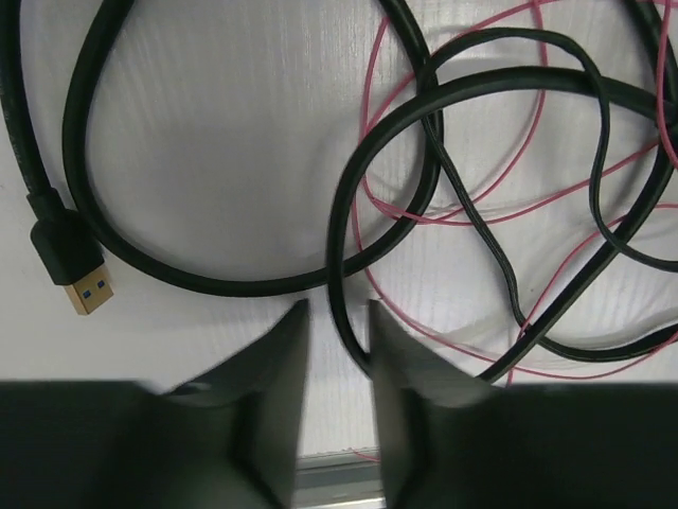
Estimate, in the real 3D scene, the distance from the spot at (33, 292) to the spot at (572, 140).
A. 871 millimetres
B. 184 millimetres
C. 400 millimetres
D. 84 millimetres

B

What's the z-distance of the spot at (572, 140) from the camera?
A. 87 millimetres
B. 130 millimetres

B

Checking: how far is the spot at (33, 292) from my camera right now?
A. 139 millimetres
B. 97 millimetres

A

